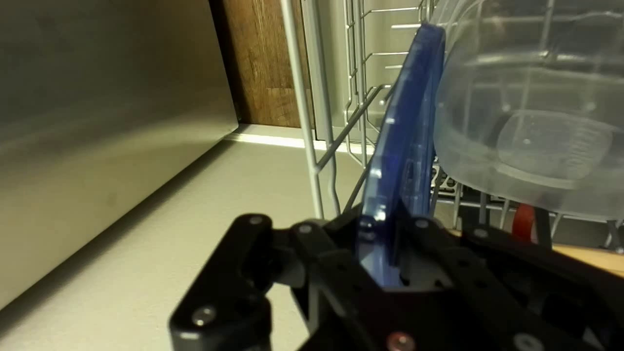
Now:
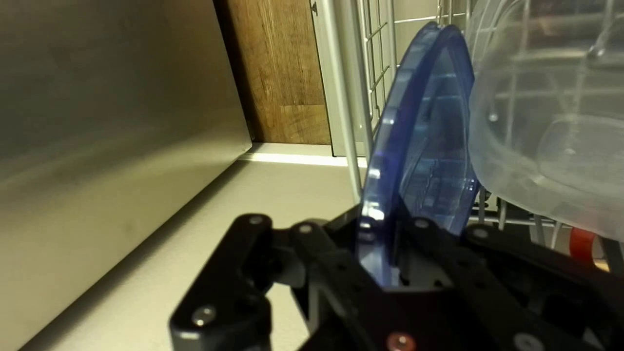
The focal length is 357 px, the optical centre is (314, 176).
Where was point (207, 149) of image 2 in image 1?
[193, 127]
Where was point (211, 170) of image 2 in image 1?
[197, 149]
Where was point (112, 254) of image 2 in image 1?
[95, 224]
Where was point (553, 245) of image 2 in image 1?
[501, 227]
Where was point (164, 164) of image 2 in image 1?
[149, 139]
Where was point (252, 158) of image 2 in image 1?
[238, 138]
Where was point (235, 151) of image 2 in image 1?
[221, 131]
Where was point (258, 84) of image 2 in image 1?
[246, 65]
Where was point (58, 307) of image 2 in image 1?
[40, 273]
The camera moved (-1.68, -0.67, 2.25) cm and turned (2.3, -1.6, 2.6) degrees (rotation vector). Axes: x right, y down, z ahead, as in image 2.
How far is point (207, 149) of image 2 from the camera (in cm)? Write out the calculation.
Same point in image 1: (193, 127)
Lens distortion: small
With the camera's turn undone = (193, 127) rotated by (-2.3, 1.6, -2.6) degrees = (203, 147)
Disparity in x = 203 - 207 = -4 px, too small to triangulate
Depth ≈ 81.2 cm
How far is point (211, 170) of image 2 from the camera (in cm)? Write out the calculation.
Same point in image 1: (197, 149)
Lens distortion: small
With the camera's turn undone = (197, 149) rotated by (-2.3, 1.6, -2.6) degrees = (207, 169)
Disparity in x = 207 - 211 = -4 px, too small to triangulate
Depth ≈ 83.1 cm
